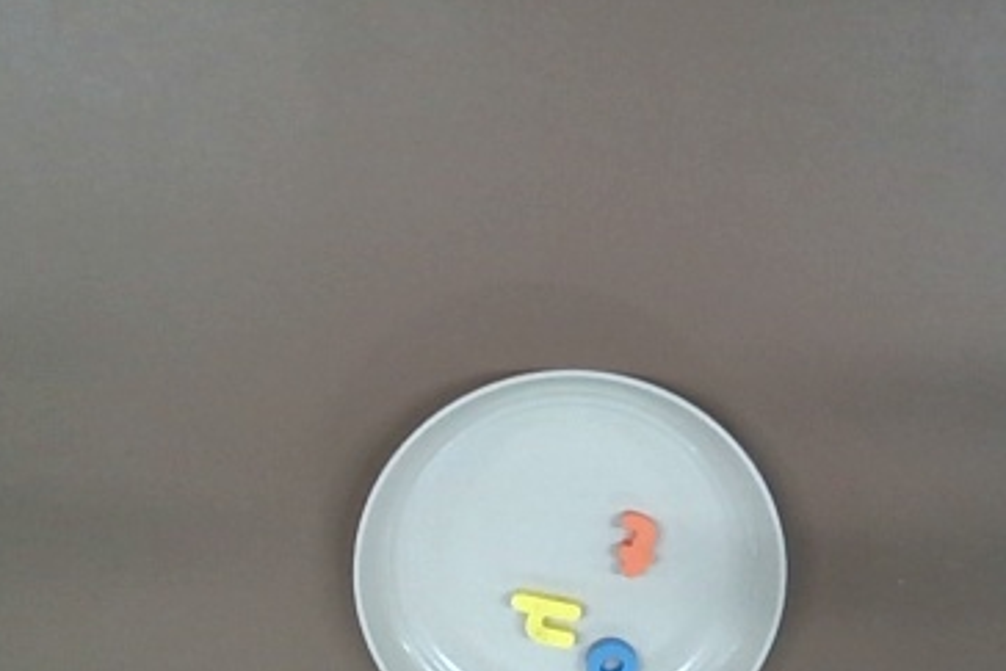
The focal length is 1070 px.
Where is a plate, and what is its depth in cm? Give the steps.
Pixel: (570, 564)
Edge pixels: (355, 571), (786, 571)
Size in the image = 786 - 355 = 431 px
True size ~ 19.9 cm
Depth = focal length * true size / size in the image = 1070 * 19.9 / 431 = 49.4 cm
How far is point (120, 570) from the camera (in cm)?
51.5
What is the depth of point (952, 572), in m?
0.515
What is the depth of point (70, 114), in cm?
46.7
